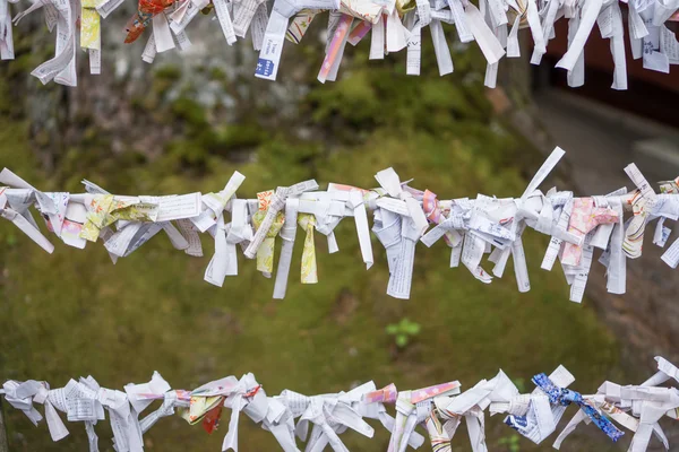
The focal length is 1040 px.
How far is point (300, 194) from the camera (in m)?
1.00
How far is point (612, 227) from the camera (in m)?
1.03
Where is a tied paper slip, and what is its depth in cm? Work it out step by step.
Pixel: (175, 206)
Endpoints: (143, 201), (202, 205)
Size in pixels = √((202 − 143)² + (205 − 201)²) = 59 px
Actual size ≈ 5.5 cm
Distance from the camera = focal length × actual size / size in pixels = 1040 × 5.5 / 59 = 96.9 cm
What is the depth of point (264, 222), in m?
0.98
